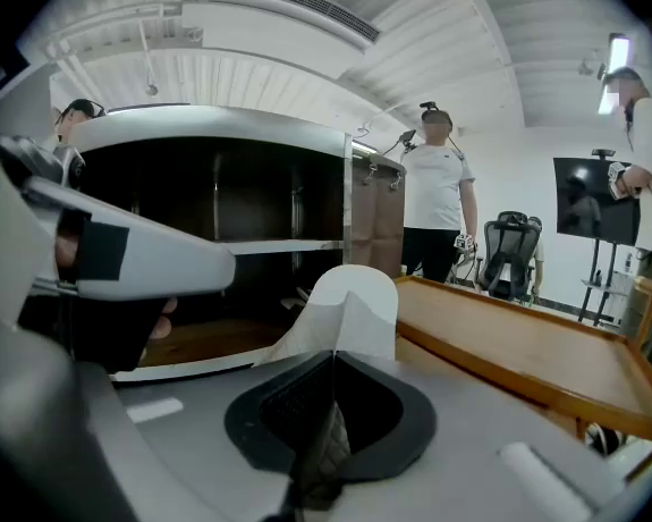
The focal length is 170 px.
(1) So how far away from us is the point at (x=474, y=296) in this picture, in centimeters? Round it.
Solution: Approx. 34 centimeters
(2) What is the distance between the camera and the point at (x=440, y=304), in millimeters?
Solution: Approx. 325 millimeters
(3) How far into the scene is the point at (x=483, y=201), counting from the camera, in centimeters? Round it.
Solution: Approx. 205 centimeters
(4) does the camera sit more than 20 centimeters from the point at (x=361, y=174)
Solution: Yes
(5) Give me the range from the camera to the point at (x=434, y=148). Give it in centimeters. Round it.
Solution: Approx. 84 centimeters
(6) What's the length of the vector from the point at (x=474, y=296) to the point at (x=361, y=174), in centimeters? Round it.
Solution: Approx. 47 centimeters
